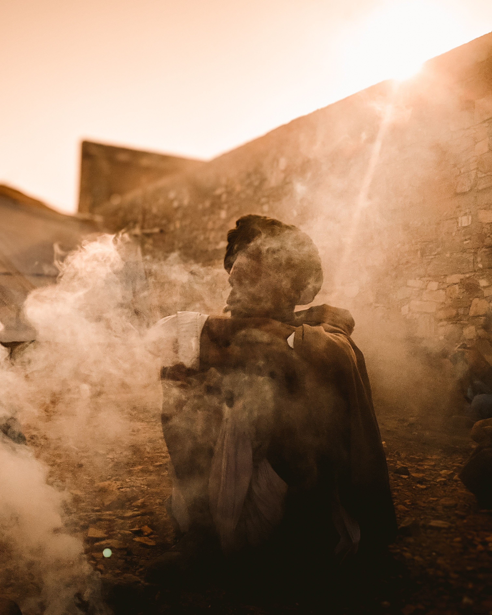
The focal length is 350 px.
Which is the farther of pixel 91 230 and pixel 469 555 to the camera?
pixel 91 230

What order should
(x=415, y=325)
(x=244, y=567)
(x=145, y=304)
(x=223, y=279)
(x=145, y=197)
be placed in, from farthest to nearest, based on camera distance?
(x=145, y=197) > (x=223, y=279) > (x=415, y=325) > (x=145, y=304) > (x=244, y=567)

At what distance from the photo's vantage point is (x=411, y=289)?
419 cm

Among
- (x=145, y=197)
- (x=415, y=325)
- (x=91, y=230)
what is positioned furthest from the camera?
(x=91, y=230)

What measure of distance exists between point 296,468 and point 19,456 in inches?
83.3

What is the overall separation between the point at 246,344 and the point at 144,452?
6.48 feet

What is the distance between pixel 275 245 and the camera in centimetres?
204

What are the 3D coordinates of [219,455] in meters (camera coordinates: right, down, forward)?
(-0.13, 0.74, 1.78)

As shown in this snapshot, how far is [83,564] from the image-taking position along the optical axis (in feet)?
6.13

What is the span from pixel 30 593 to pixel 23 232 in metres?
10.8

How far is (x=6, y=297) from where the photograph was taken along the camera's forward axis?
3229mm

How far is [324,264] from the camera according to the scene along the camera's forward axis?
16.3 ft

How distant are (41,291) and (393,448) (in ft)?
12.1

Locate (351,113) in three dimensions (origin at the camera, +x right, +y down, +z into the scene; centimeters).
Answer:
(143, -265, 483)

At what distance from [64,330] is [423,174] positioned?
13.9 ft

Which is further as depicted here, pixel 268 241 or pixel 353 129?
pixel 353 129

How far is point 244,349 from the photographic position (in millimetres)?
1892

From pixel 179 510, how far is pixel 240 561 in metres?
0.43

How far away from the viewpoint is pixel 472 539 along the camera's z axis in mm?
1889

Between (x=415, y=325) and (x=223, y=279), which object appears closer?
(x=415, y=325)

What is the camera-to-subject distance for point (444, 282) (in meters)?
3.94

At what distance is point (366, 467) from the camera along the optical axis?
1756mm

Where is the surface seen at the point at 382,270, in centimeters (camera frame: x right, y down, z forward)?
(171, -46, 446)
